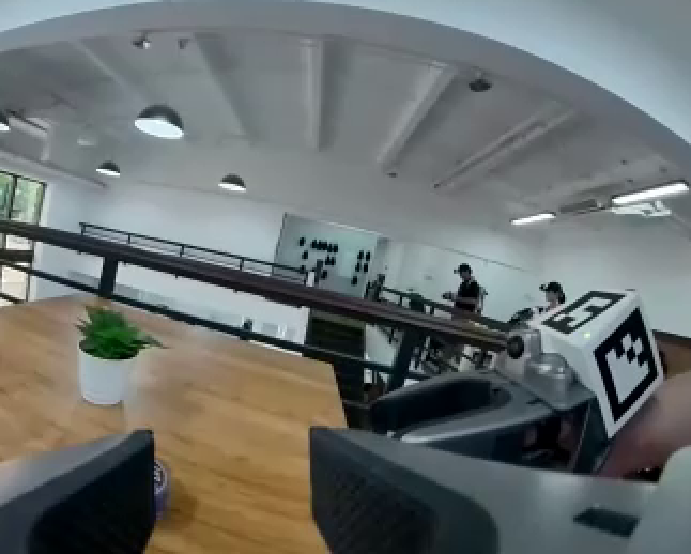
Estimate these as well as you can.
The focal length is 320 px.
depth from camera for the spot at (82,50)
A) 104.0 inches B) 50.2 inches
A) 104.0 inches
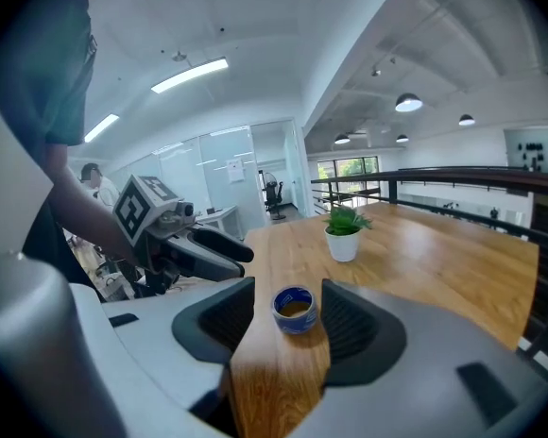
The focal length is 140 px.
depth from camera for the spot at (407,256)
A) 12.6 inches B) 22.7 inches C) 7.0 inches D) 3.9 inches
A) 12.6 inches
